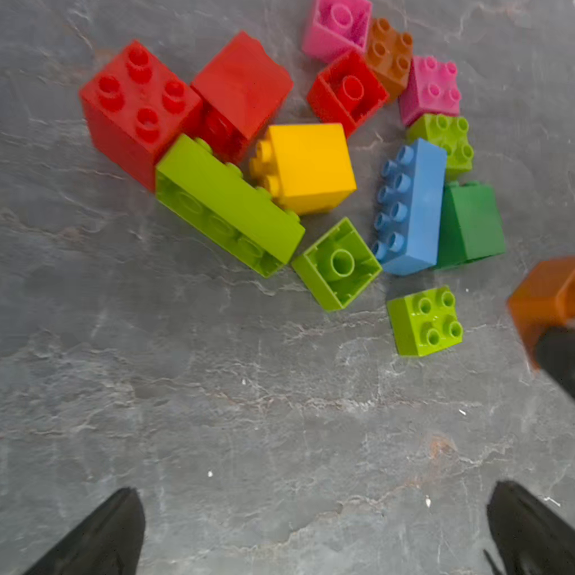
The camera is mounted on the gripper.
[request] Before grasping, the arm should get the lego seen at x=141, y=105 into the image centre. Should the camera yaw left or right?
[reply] left
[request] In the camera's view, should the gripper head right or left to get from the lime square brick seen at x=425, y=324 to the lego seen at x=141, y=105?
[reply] left
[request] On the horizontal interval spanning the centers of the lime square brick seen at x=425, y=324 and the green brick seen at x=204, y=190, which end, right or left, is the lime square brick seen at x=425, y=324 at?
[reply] right
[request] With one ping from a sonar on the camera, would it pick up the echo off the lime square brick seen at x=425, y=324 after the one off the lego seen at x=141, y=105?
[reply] yes
